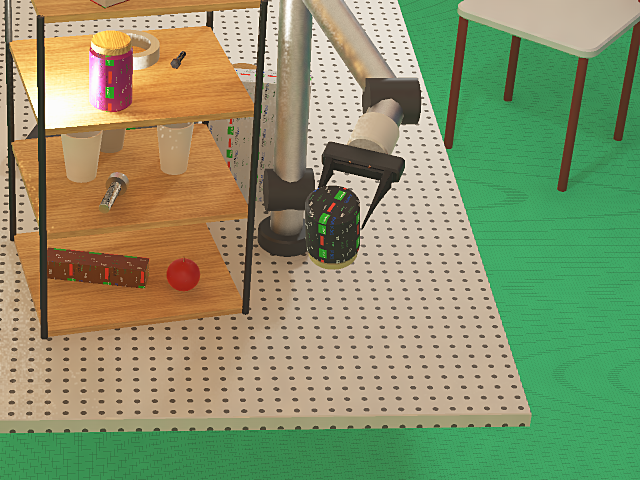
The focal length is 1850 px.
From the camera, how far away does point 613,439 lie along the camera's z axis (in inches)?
172.72

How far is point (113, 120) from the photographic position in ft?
9.905

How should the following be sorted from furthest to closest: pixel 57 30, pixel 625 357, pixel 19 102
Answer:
pixel 625 357, pixel 57 30, pixel 19 102

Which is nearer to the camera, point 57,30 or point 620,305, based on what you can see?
point 57,30

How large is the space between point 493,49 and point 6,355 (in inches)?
126.81

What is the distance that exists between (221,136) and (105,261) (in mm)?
382

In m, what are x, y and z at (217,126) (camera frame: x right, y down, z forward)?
(-0.196, -0.217, 3.536)

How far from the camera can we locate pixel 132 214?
3.158 meters

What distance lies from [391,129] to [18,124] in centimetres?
105.8

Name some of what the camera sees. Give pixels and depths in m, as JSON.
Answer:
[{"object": "jar", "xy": [332, 227], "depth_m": 2.877}, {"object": "cup", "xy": [81, 155], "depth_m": 3.195}]

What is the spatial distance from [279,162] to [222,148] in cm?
20.1

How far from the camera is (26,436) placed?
13.919 feet

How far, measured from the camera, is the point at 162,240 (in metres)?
3.463

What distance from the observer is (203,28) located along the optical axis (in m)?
3.321

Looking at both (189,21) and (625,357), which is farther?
(625,357)

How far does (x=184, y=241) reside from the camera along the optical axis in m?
3.466

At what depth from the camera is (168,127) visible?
10.756ft

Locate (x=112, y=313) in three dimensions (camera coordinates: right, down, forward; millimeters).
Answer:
(-365, 129, 3256)
